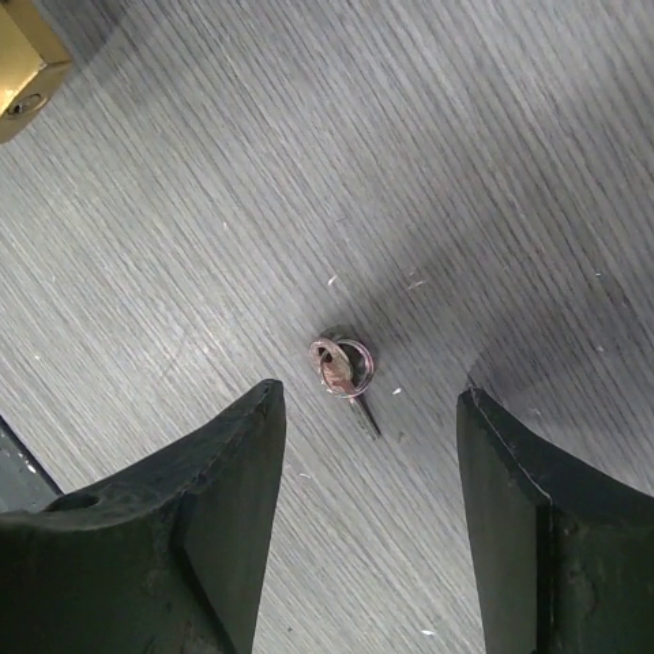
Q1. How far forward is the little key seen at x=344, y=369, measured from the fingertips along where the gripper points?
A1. The axial distance from the jaws to the little key seen at x=344, y=369 is 0.01 metres.

